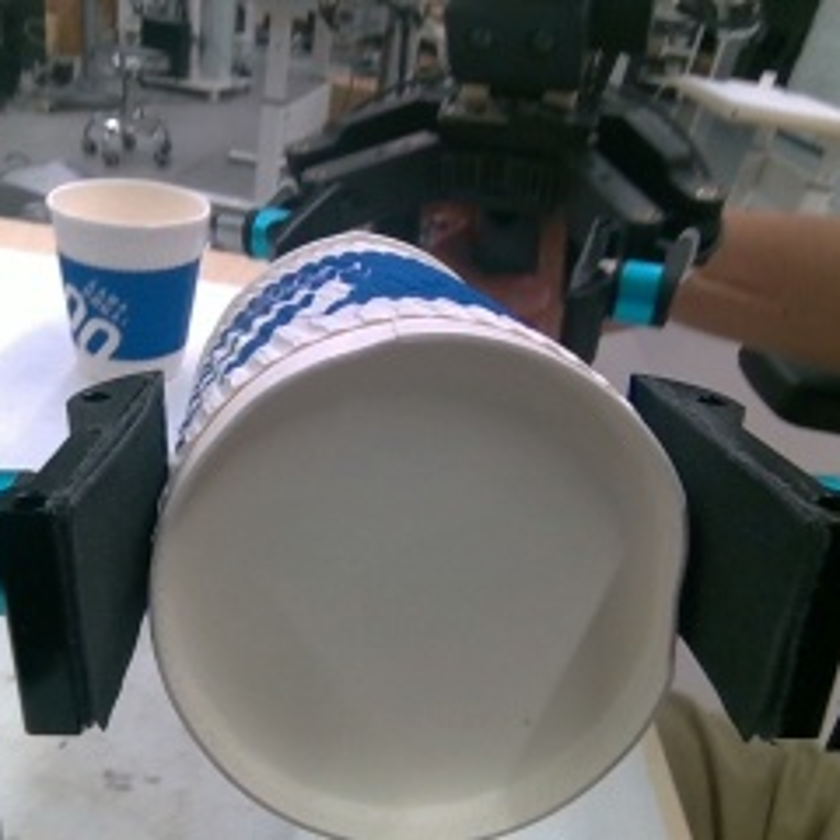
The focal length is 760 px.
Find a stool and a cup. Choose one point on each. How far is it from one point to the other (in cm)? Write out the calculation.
Stool: pixel (117, 127), depth: about 323.3 cm
Cup: pixel (117, 229), depth: about 35.0 cm
Difference across the image: about 140.4 cm
Depth difference = 323.3 - 35.0 = 288.3 cm
Straight-line distance = sqrt(difference across the image^2 + depth difference^2) = sqrt(140.4^2 + 288.3^2) = 320.7 cm
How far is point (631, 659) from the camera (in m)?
0.08
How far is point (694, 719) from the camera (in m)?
0.36
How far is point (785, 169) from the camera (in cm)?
321.3
